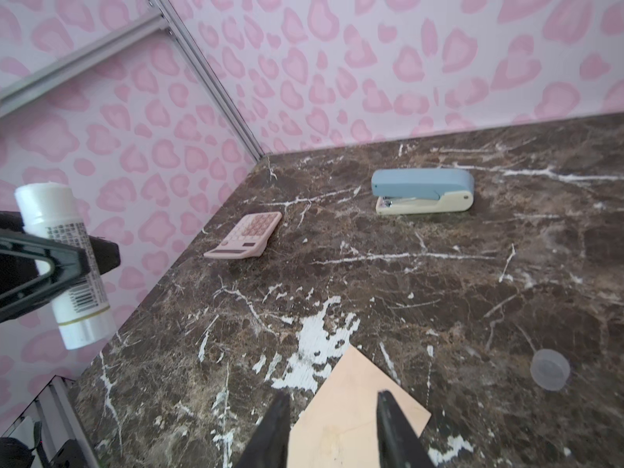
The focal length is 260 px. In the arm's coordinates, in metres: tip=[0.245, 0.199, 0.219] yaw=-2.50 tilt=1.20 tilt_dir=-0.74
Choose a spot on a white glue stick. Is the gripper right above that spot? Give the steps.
White glue stick: pixel (46, 202)
Where the gripper would land: (427, 433)
Gap right in the image: about -0.143 m
Gap up in the image: about 0.087 m
Image right, in the arm's axes = (cos(yaw), sin(yaw)) = (cos(-2.50), sin(-2.50)) = (-0.801, -0.598)
Image up, in the arm's axes = (-sin(yaw), cos(yaw)) = (0.598, -0.801)
Move = gap right * image right + gap up * image up = -0.143 * (-0.801, -0.598) + 0.087 * (0.598, -0.801) = (0.167, 0.016) m
Goal = tip + move = (0.245, 0.199) + (0.167, 0.016) = (0.412, 0.215) m
Length of the move = sqrt(0.167^2 + 0.016^2) = 0.168 m
Lined up (within 0.02 m)? 0.168 >= 0.02, so no
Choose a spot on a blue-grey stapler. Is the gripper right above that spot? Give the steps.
Blue-grey stapler: pixel (410, 190)
Where the gripper would land: (427, 433)
Gap right in the image: about 0.043 m, after correcting for the viewing angle (in raw pixels, the point is left of the landing spot)
Gap up in the image: about 0.282 m
Image right, in the arm's axes = (cos(yaw), sin(yaw)) = (cos(-2.50), sin(-2.50)) = (-0.801, -0.598)
Image up, in the arm's axes = (-sin(yaw), cos(yaw)) = (0.598, -0.801)
Move = gap right * image right + gap up * image up = 0.043 * (-0.801, -0.598) + 0.282 * (0.598, -0.801) = (0.134, -0.252) m
Goal = tip + move = (0.245, 0.199) + (0.134, -0.252) = (0.379, -0.053) m
Length of the move = sqrt(0.134^2 + (-0.252)^2) = 0.285 m
Lined up (within 0.02 m)? 0.285 >= 0.02, so no
